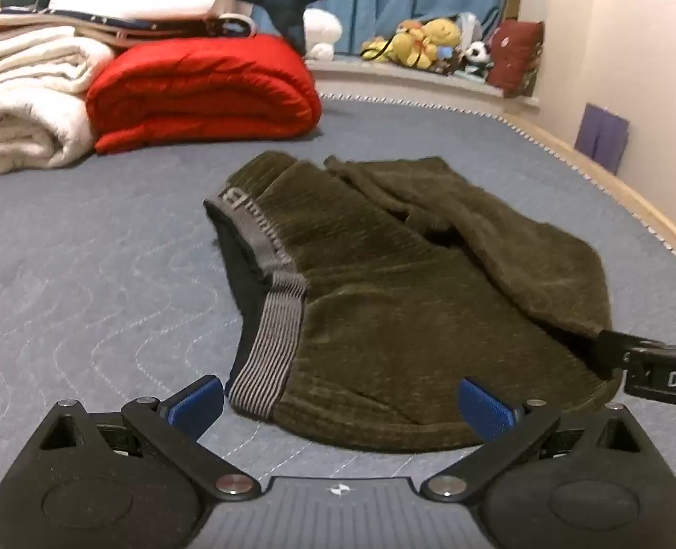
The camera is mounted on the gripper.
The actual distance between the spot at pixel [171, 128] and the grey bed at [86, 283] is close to 50 cm.
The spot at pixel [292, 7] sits 76 cm from the camera.
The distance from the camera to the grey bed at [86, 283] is 43 cm.
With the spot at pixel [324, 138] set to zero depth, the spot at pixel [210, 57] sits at -24 cm.
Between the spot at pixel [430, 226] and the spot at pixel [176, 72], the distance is 65 cm.
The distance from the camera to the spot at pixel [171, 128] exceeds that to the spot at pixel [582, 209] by 10 cm.
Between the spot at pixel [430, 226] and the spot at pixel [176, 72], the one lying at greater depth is the spot at pixel [176, 72].
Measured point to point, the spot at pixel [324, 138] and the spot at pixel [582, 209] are 66 cm apart.
